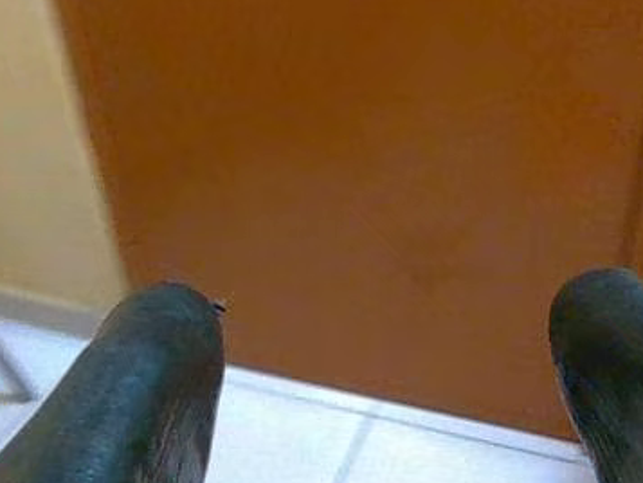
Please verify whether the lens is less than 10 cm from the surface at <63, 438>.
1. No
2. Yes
2
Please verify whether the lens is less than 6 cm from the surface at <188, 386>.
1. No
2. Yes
1
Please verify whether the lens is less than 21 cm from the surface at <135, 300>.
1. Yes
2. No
1
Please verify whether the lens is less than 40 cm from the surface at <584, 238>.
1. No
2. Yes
1
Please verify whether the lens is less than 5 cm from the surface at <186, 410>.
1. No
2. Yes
1
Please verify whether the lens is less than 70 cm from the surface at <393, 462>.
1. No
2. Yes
1
